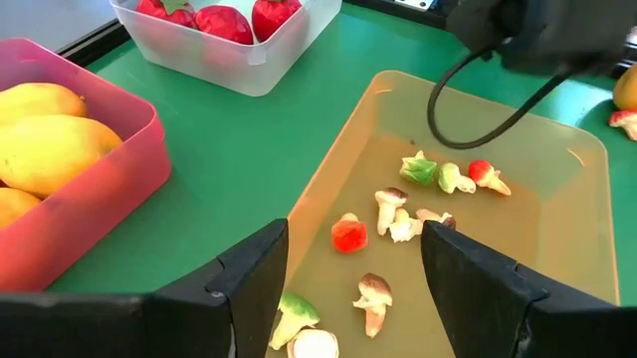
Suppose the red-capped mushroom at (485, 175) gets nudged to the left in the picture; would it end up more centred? yes
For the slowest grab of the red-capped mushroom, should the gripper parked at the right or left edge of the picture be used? left
